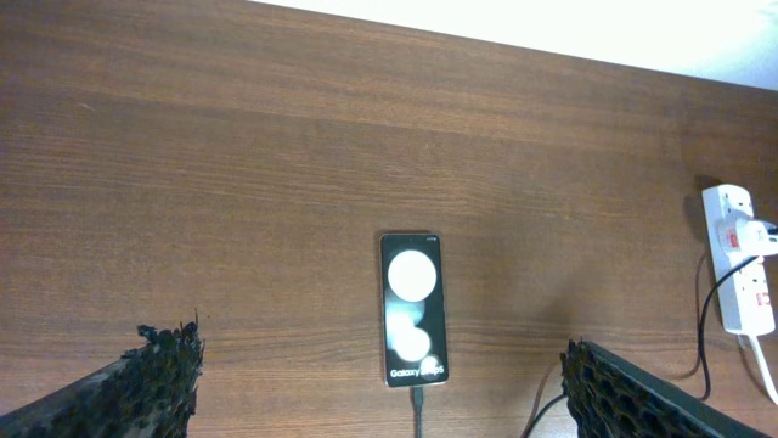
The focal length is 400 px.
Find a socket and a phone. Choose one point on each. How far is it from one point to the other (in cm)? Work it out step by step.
Socket: at (744, 298), depth ≈ 52.6 cm
Phone: at (411, 273), depth ≈ 44.9 cm
Offset across the image ≈ 45.5 cm
Depth offset = 52.6 - 44.9 = 7.7 cm
Distance = √(offset across the image² + depth offset²) = √(45.5² + 7.7²) = 46.1 cm
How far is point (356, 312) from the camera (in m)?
0.431
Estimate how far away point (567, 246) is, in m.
0.512
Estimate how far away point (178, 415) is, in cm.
8.7
